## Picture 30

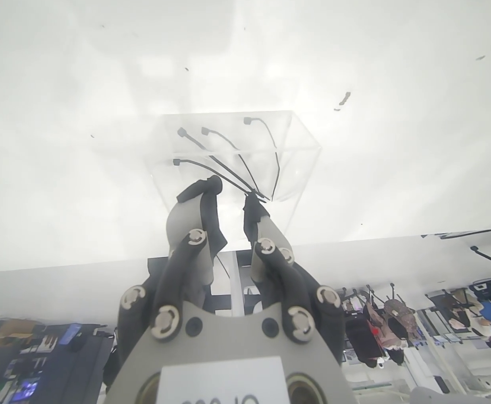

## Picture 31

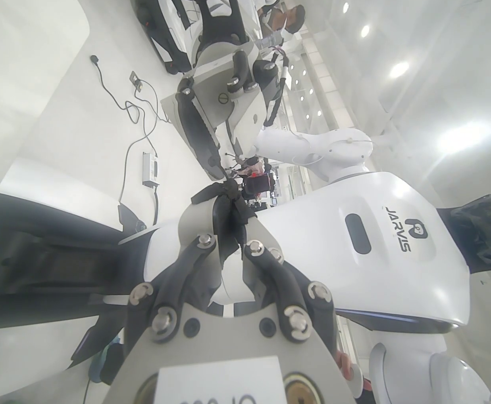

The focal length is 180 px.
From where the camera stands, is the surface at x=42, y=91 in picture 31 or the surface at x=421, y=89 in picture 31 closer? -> The surface at x=42, y=91 in picture 31.
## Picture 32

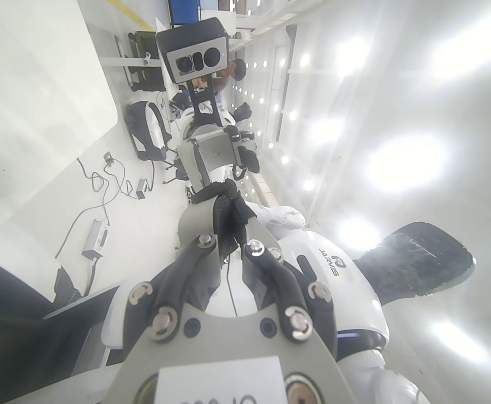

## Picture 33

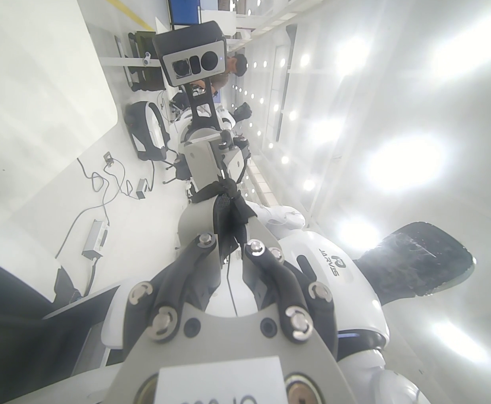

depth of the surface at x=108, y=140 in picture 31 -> Its depth is about 112.1 cm.
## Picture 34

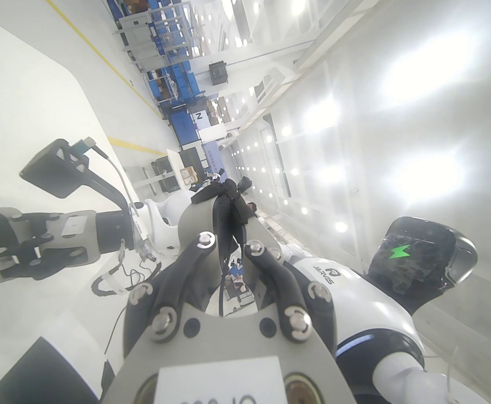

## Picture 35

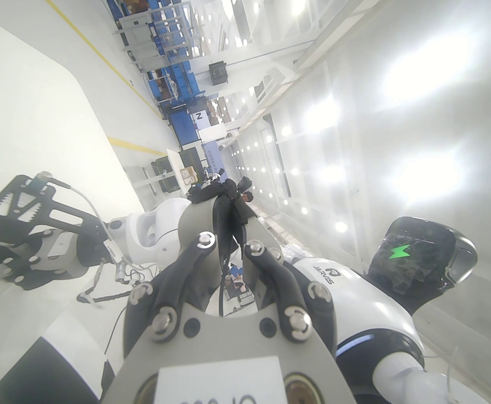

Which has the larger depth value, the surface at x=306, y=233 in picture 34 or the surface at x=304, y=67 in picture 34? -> The surface at x=306, y=233 in picture 34 is deeper.
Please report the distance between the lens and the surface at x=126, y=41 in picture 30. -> 8.3 cm from the camera.
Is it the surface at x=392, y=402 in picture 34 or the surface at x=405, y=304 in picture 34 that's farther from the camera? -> The surface at x=405, y=304 in picture 34 is farther.
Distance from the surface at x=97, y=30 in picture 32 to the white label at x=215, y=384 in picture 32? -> Estimated: 269.8 cm.
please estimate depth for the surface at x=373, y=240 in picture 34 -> Around 433.5 cm.
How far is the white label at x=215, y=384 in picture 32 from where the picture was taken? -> Roughly 4.9 cm.
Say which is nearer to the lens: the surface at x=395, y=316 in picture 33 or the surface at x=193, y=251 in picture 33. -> That's the surface at x=193, y=251 in picture 33.
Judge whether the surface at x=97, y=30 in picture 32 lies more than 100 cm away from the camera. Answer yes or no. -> Yes
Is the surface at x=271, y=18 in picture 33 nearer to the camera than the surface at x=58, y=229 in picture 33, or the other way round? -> The surface at x=58, y=229 in picture 33 is the nearer one.
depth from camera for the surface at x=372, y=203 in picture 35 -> Around 414.7 cm.
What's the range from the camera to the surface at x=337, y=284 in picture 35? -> About 44.6 cm.
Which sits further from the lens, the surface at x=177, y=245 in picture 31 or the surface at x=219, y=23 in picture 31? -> The surface at x=177, y=245 in picture 31 sits farther back.
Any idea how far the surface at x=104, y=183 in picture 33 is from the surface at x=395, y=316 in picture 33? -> 595.1 cm or so.
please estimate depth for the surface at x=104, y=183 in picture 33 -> 150.8 cm from the camera.
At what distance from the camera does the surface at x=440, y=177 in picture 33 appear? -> Its depth is about 304.3 cm.
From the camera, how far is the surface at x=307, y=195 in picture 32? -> The depth is 562.4 cm.
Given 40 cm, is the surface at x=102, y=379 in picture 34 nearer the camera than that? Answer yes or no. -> No
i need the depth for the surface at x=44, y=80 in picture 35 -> 45.2 cm, roughly.
